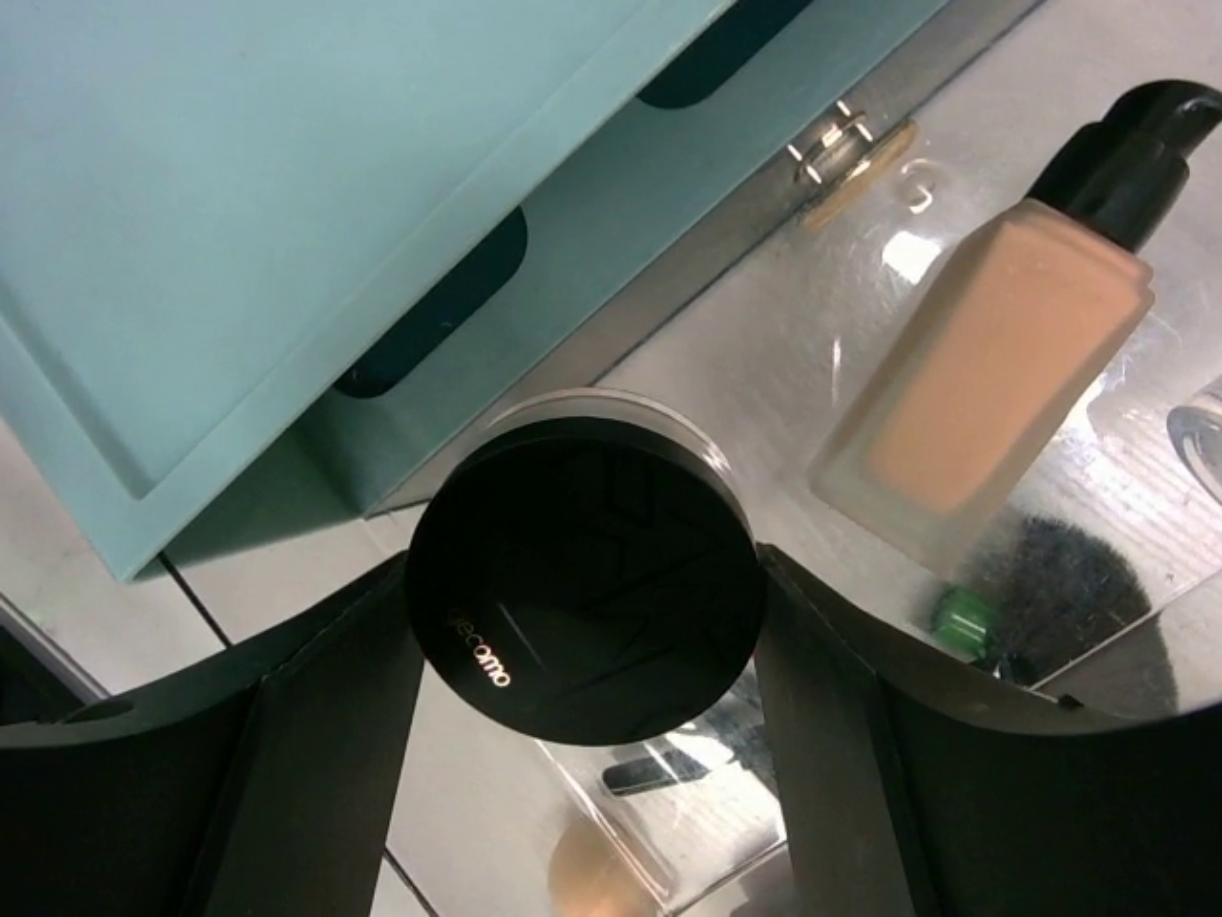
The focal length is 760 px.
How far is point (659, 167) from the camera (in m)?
0.18
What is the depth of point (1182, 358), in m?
0.23
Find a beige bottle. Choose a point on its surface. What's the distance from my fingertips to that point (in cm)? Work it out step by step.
Where the fingertips would meet: at (588, 561), depth ≈ 14.9 cm
Beige bottle: at (1041, 295), depth ≈ 13.7 cm
Ahead = object depth − fingertip depth = 13.7 − 14.9 = -1.2 cm
Right of the fingertips ≈ 8.3 cm
Down from the fingertips ≈ -5.0 cm
Straight-line distance = √(ahead² + right² + down²) = √((-1.2)² + 8.3² + (-5.0)²) = 9.8 cm
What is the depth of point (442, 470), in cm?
22.7
